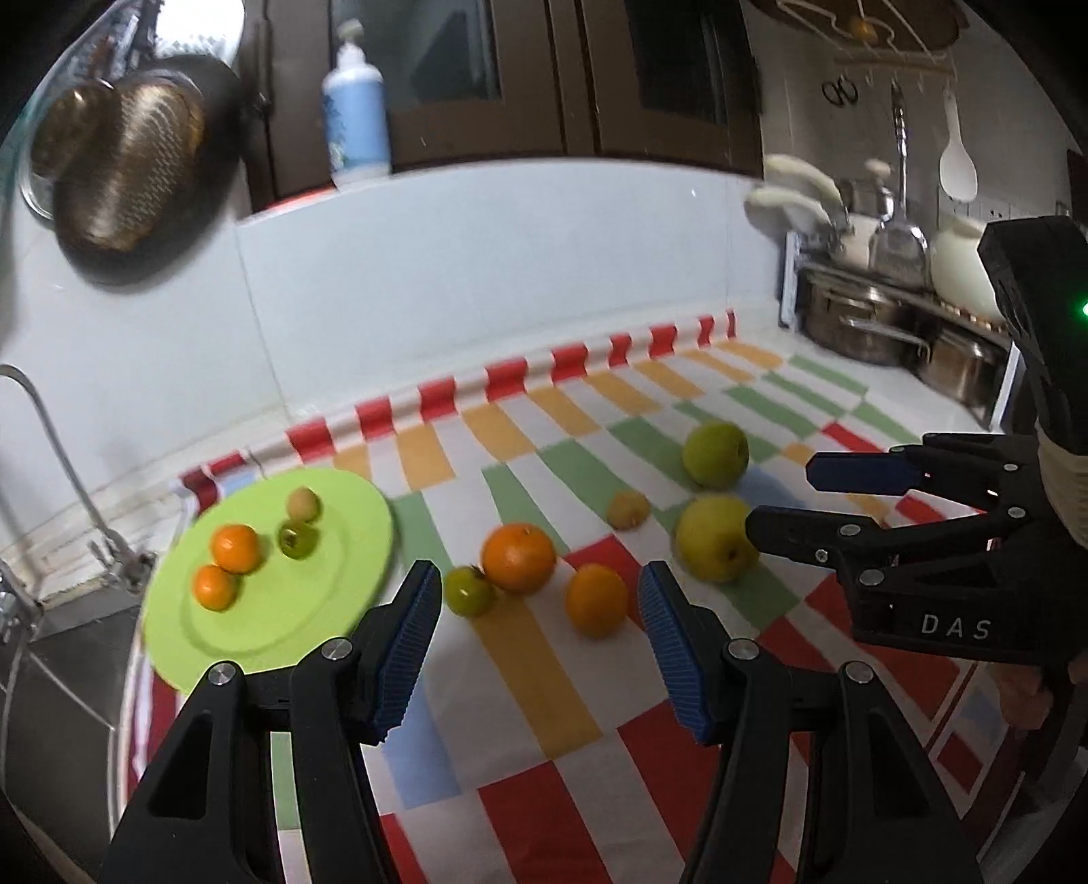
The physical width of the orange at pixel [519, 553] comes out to 0.039 m.
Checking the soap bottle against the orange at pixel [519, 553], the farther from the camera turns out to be the soap bottle.
